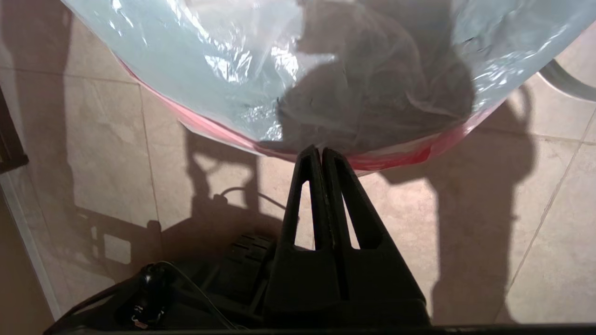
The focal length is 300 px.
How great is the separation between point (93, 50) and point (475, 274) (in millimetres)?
686

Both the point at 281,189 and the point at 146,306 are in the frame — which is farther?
the point at 281,189

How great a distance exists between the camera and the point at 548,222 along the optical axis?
0.40 metres

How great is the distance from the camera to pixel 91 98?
50.8cm

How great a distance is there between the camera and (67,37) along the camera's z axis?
47.3cm

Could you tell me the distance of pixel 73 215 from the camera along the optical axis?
63.9cm

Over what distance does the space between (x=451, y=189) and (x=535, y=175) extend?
0.324 ft

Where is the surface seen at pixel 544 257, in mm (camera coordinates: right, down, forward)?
(343, 124, 416)

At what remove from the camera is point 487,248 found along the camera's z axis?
0.43 meters

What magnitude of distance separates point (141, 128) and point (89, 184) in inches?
7.80

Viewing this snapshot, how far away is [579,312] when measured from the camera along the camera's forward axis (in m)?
0.43

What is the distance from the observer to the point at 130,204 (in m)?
0.58

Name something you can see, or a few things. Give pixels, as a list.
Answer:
- grey hoop (565, 83)

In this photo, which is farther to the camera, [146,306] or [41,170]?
[41,170]

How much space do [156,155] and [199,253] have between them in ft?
0.68

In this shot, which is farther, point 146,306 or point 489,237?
point 489,237

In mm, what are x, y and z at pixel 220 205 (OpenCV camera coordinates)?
(-139, 65, 526)

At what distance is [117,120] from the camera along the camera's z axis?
0.51 metres
